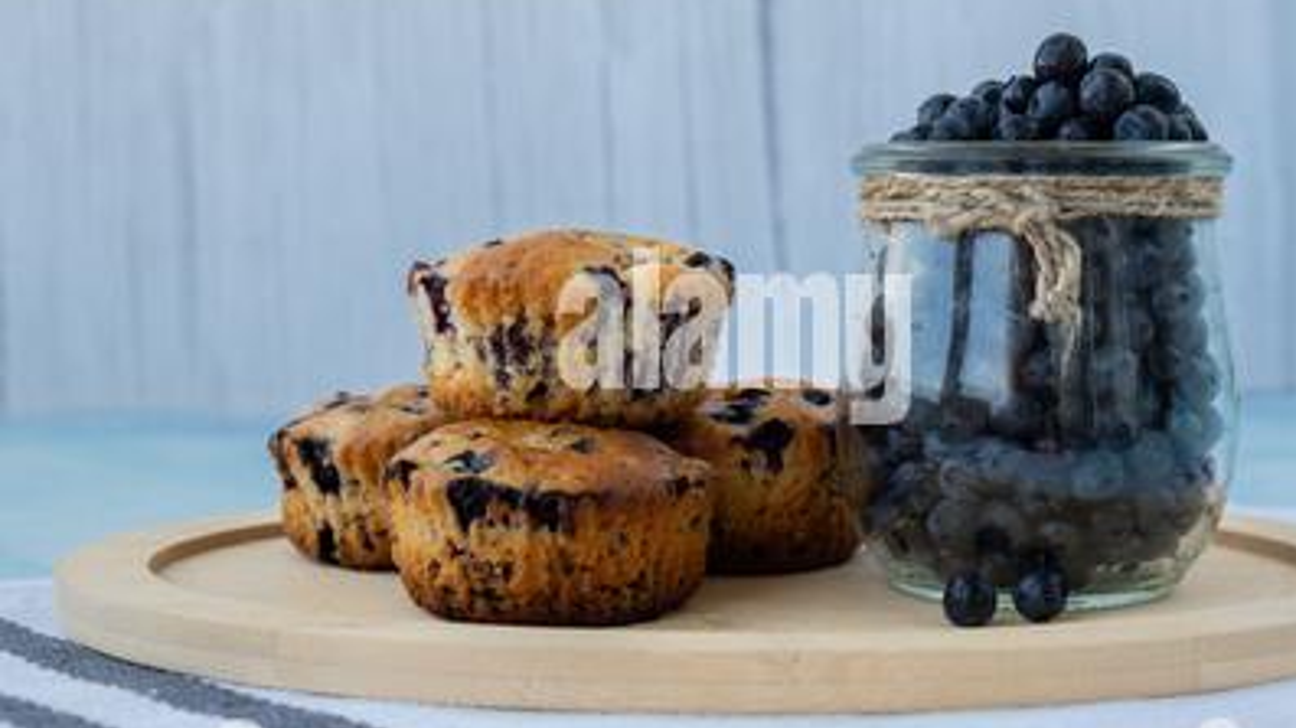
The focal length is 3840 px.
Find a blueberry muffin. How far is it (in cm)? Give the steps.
Pixel: (546, 523)
Opposite edges: (393, 517), (706, 533)
Size in the image = √((706 - 393)² + (533 - 517)²) = 313 px
Actual size ≈ 7.0 cm
Depth = focal length × actual size / size in the image = 3840 × 7.0 / 313 = 85.9 cm
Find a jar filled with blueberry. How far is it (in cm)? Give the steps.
Pixel: (1049, 344)
Opposite edges: (1036, 618), (1062, 37)
Size in the image = √((1062 - 1036)² + (618 - 37)²) = 582 px
Actual size ≈ 13.1 cm
Depth = focal length × actual size / size in the image = 3840 × 13.1 / 582 = 86.4 cm
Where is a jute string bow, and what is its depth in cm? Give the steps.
Pixel: (1036, 217)
Opposite edges: (863, 213), (1216, 217)
Size in the image = √((1216 - 863)² + (217 - 213)²) = 353 px
Actual size ≈ 7.9 cm
Depth = focal length × actual size / size in the image = 3840 × 7.9 / 353 = 85.9 cm
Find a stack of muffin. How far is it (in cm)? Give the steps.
Pixel: (566, 448)
Opposite edges: (272, 448), (834, 448)
Size in the image = 834 - 272 = 562 px
Actual size ≈ 12.8 cm
Depth = focal length × actual size / size in the image = 3840 × 12.8 / 562 = 87.5 cm
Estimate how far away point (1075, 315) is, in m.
0.859
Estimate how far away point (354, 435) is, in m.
0.925
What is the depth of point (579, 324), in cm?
87.1
